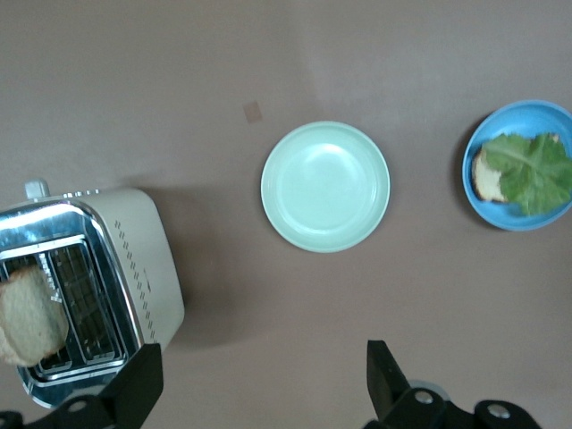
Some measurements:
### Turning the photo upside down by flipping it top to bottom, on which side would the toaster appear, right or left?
Left

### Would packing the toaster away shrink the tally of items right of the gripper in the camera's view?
No

